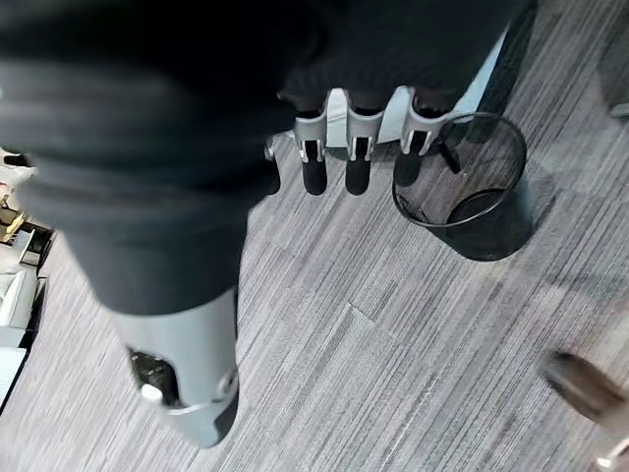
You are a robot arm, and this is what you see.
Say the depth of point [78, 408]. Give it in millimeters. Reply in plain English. 1659 mm from the camera.
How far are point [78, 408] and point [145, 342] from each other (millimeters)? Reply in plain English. About 2144 mm apart.
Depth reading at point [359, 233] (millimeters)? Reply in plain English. Estimated at 852 mm.
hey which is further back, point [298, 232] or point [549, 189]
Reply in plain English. I'd go with point [298, 232].
